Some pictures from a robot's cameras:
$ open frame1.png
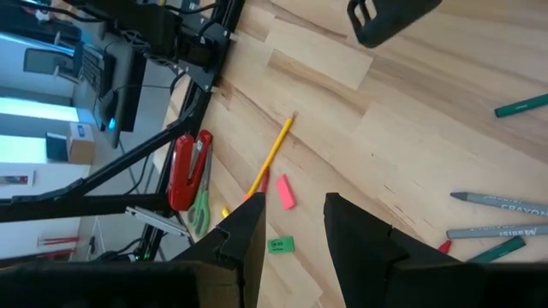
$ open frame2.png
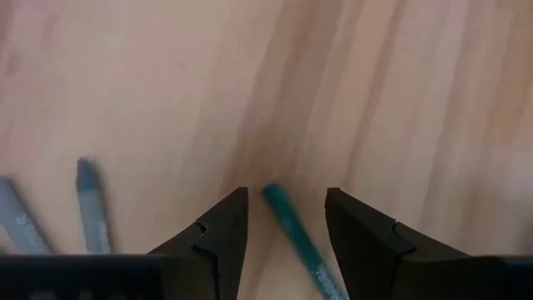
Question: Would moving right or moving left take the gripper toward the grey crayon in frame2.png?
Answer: left

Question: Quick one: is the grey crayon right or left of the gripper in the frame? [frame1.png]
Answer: right

